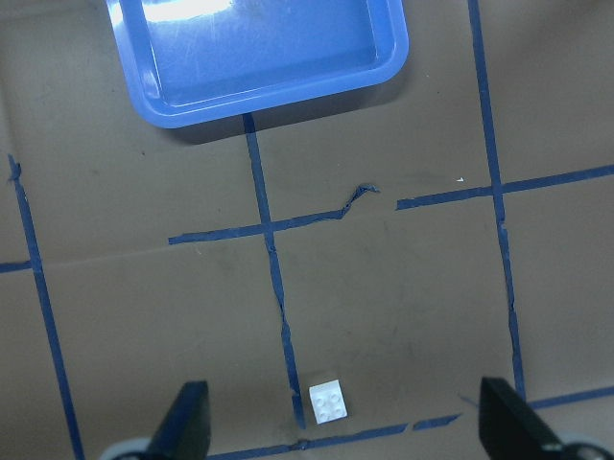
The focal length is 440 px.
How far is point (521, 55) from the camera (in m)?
0.446
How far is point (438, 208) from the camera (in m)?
0.457
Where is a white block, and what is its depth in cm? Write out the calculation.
Location: (327, 398)
Opposite edges: (322, 383), (332, 419)
Size in the image = sqrt((332 - 322)**2 + (419 - 383)**2) = 37 px
True size ~ 3.7 cm
Distance from the camera = focal length * true size / size in the image = 440 * 3.7 / 37 = 44.0 cm
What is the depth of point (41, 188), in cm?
44.8
